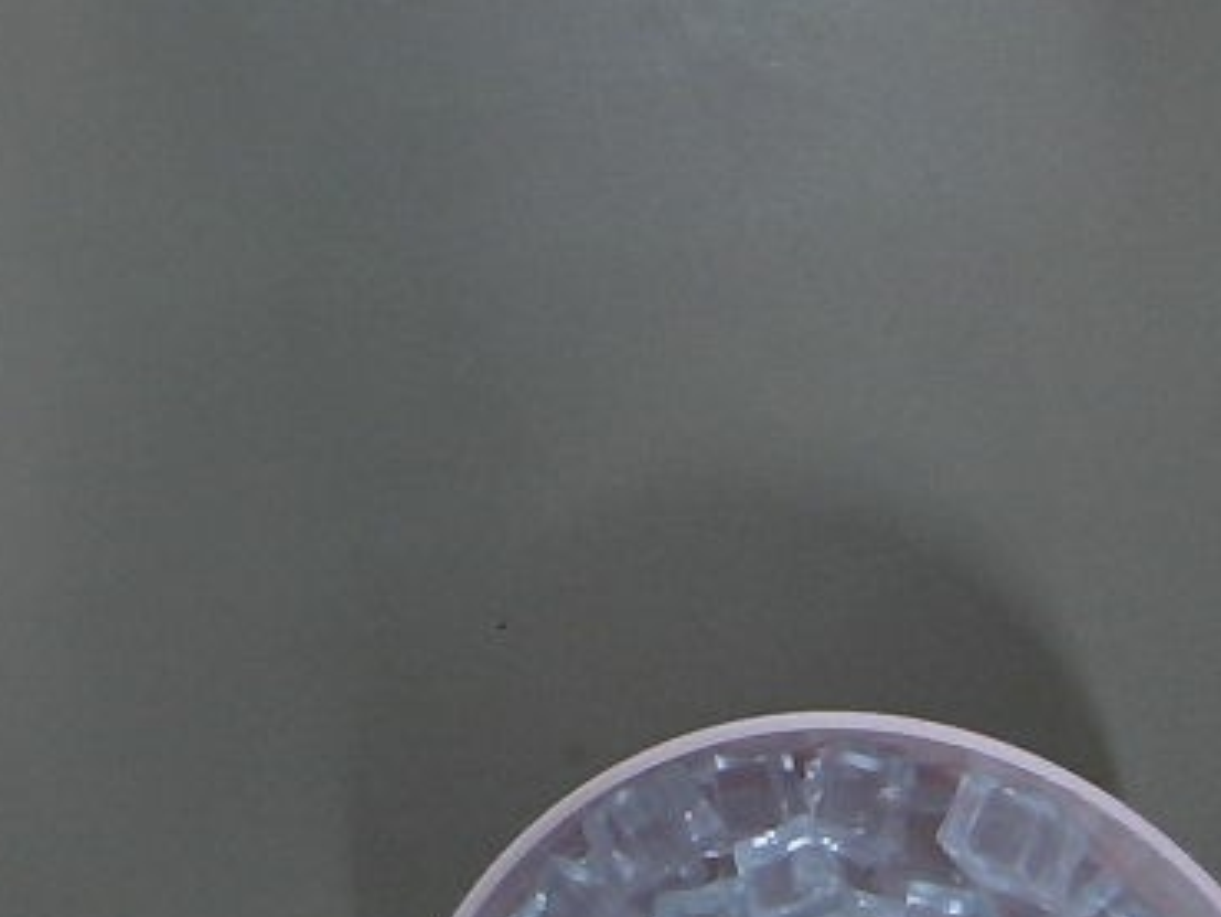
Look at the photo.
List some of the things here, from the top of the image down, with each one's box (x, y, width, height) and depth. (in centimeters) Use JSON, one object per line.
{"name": "clear ice cube", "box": [804, 748, 113, 119], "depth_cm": 35.4}
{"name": "clear ice cube", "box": [708, 751, 93, 90], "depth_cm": 35.1}
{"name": "clear ice cube", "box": [586, 765, 135, 126], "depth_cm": 34.9}
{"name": "clear ice cube", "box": [940, 775, 149, 135], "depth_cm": 34.2}

